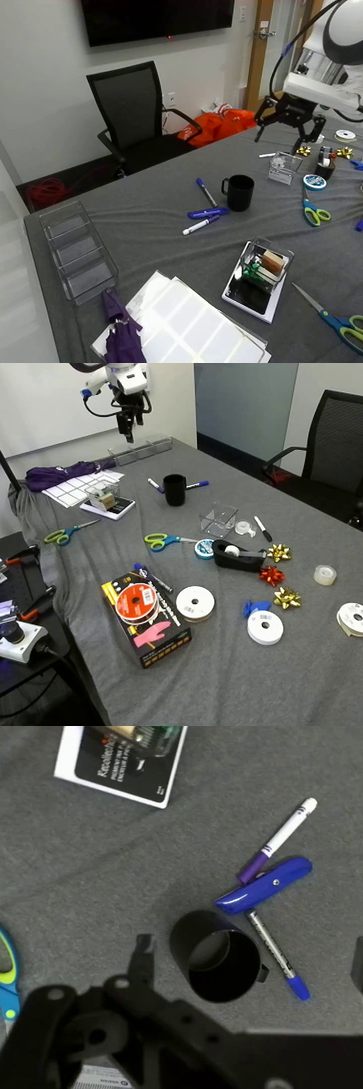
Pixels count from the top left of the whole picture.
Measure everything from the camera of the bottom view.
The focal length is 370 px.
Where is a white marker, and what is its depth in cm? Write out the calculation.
Pixel: (287, 832)
Opposite edges: (241, 881), (315, 799)
Size in the image = sqrt((315 - 241)^2 + (881 - 799)^2) = 110 px
Physical size ≈ 14.2 cm
Depth = focal length * physical size / size in the image = 370 * 14.2 / 110 = 47.8 cm
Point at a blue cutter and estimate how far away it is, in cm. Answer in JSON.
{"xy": [270, 888], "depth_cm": 48.0}
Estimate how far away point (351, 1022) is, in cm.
59.7
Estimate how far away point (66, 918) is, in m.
0.44
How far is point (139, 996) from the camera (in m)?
0.11
